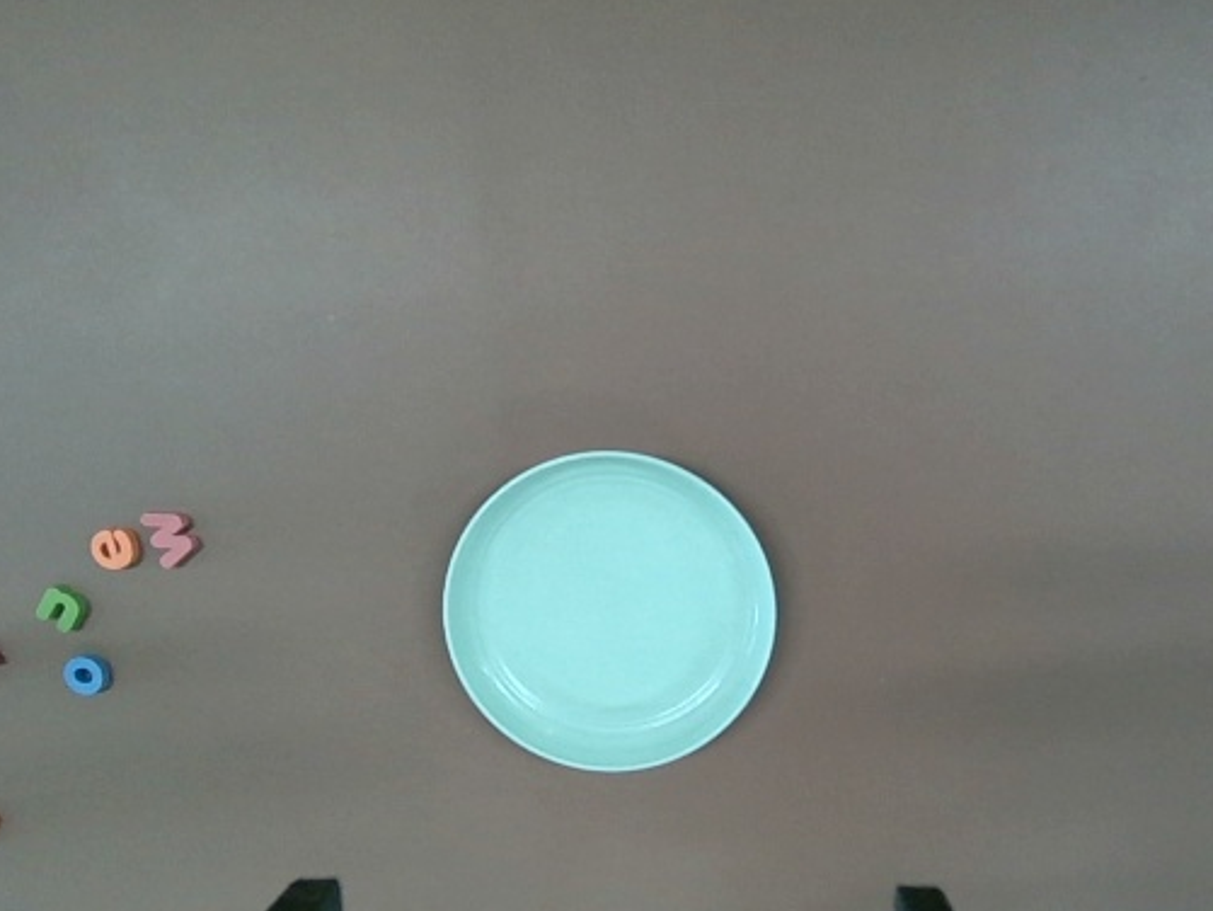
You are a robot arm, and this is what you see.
the pale mint-green plate width (real) ... 20 centimetres
